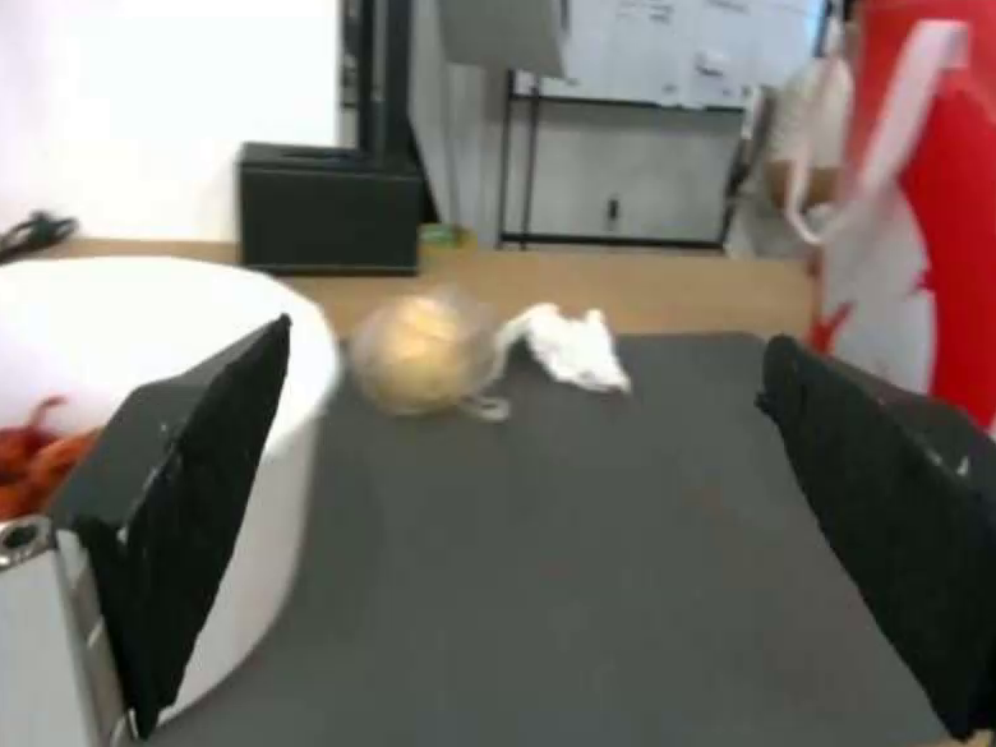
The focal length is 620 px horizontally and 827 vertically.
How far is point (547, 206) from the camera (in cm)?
337.8
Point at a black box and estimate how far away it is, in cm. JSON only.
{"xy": [322, 211], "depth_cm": 68.5}
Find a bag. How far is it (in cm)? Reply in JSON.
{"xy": [957, 240], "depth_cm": 42.2}
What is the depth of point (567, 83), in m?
3.048
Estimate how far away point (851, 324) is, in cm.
54.9
